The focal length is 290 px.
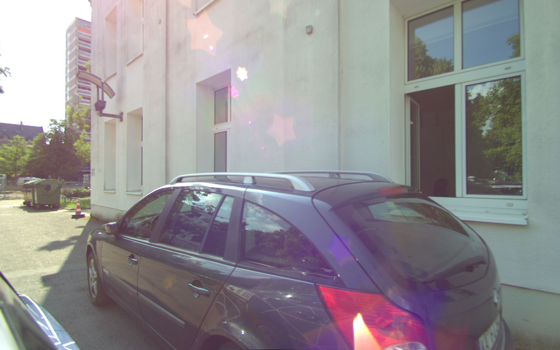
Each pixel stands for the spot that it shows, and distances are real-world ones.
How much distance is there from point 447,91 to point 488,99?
0.35 meters

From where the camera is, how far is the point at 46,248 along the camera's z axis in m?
6.46

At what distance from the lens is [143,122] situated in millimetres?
7844

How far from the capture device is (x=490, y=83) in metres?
2.61

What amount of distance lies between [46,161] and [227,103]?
5844cm

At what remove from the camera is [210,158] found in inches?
222

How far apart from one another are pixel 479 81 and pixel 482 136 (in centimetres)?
50

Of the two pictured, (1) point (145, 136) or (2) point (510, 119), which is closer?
(2) point (510, 119)

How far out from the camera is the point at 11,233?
8461 millimetres

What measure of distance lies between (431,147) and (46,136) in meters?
62.4

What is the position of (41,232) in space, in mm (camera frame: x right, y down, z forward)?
(-6827, 1663, 8501)

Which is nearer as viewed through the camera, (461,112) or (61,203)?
(461,112)

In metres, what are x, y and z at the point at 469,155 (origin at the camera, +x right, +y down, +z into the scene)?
(1.82, -0.17, 2.73)

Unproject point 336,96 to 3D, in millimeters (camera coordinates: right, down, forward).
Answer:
(781, -971, 3732)

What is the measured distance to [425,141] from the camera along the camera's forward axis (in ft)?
9.49

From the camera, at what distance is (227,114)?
5295 mm

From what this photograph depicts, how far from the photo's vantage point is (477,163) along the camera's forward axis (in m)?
2.68

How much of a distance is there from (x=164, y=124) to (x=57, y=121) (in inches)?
2302

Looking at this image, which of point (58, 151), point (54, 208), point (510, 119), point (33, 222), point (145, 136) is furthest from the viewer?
point (58, 151)

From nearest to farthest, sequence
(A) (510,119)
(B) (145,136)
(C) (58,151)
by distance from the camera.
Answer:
1. (A) (510,119)
2. (B) (145,136)
3. (C) (58,151)

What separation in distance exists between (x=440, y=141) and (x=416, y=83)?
0.62 meters

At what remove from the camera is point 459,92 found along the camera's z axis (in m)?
2.79

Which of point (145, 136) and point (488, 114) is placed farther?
point (145, 136)
